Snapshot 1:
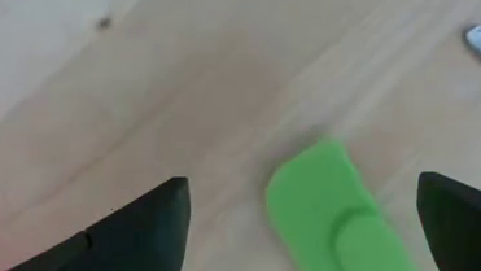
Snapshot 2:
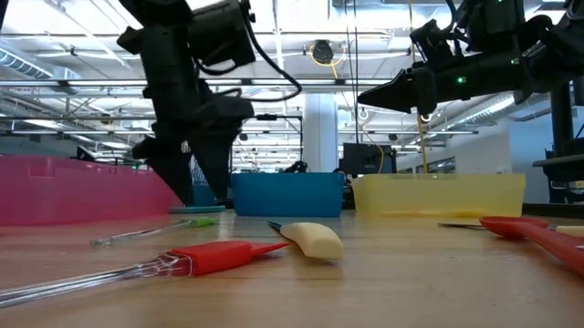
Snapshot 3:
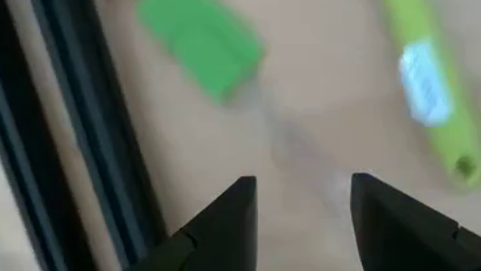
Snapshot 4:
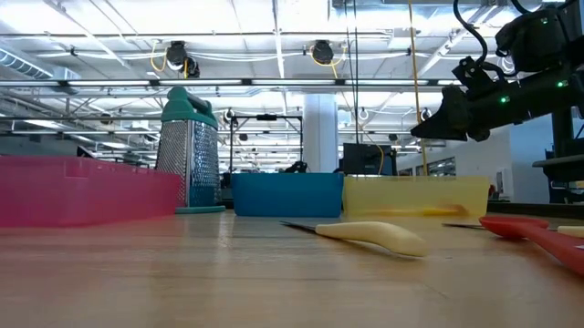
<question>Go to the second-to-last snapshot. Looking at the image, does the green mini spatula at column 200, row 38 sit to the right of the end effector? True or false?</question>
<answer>false</answer>
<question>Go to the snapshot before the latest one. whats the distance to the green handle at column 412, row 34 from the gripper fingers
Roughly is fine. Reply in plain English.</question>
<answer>Distance is 4 inches.</answer>
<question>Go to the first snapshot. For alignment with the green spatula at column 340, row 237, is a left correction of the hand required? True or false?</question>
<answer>false</answer>
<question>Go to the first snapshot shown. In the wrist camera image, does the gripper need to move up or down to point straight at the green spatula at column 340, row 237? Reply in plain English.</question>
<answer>Direction: down.</answer>
